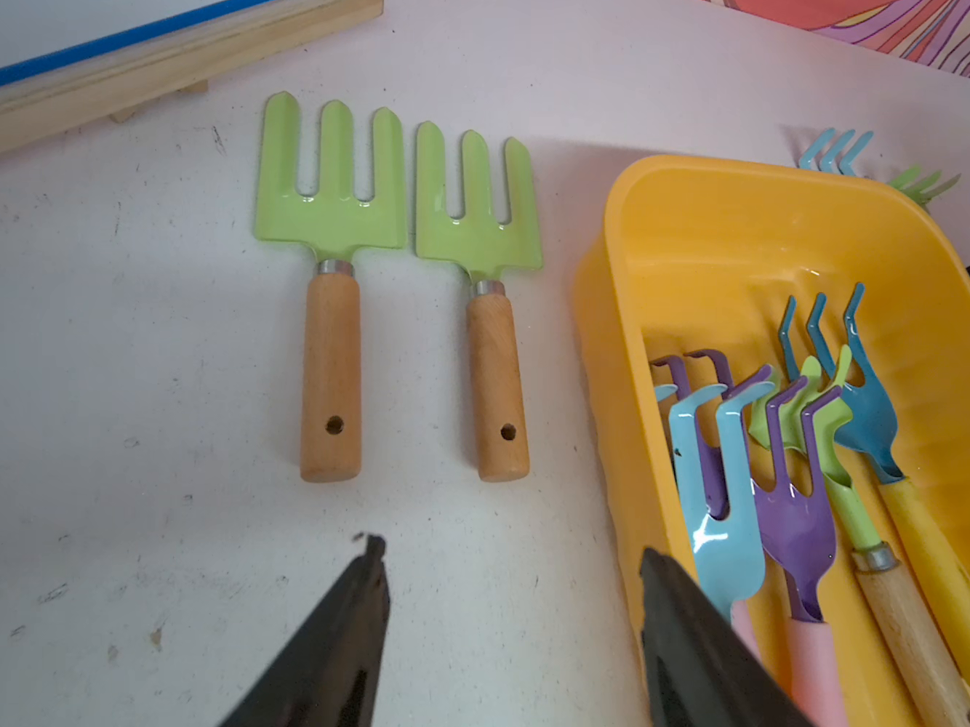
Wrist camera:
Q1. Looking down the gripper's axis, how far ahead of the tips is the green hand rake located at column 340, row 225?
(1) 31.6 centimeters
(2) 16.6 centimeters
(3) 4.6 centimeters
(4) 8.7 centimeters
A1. 2

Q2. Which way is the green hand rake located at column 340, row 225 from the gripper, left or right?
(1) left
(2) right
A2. 1

